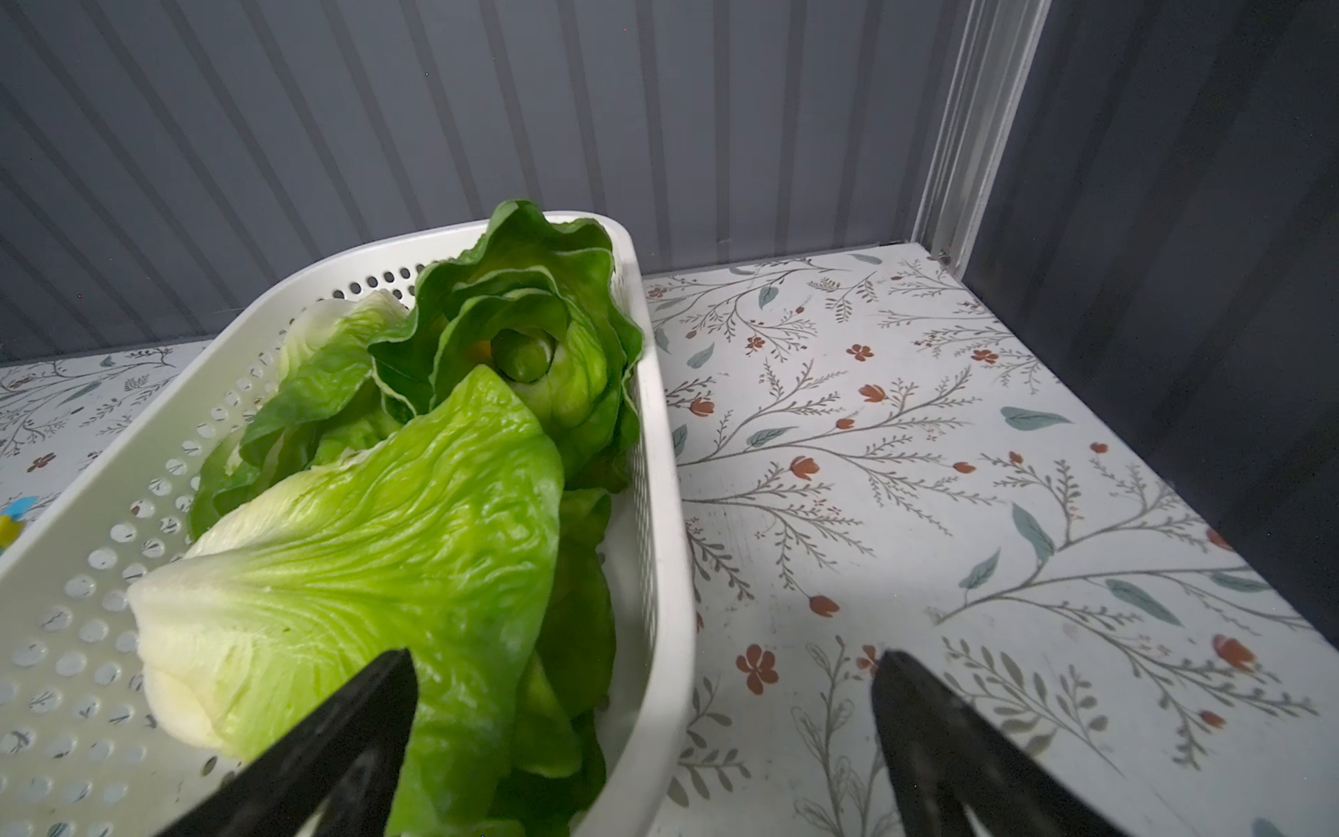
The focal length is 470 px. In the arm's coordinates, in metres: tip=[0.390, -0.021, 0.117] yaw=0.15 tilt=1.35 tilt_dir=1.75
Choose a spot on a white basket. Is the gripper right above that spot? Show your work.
White basket: pixel (95, 771)
Spot straight below the gripper: (660, 717)
Error right in the image ~ -0.211 m
Error up in the image ~ 0.010 m (as if seen from straight overhead; perspective puts the point's pixel below the landing spot)
Image right, in the arm's axes = (cos(yaw), sin(yaw)) = (cos(0.15), sin(0.15)) = (0.989, 0.149)
Image up, in the arm's axes = (-sin(yaw), cos(yaw)) = (-0.149, 0.989)
Move = error right * image right + error up * image up = -0.211 * (0.989, 0.149) + 0.010 * (-0.149, 0.989) = (-0.210, -0.022) m
New position = tip + move = (0.390, -0.021) + (-0.210, -0.022) = (0.180, -0.043) m
Distance to move = sqrt((-0.210)**2 + (-0.022)**2) = 0.211 m
Lined up (within 0.02 m)? 0.211 >= 0.02, so no
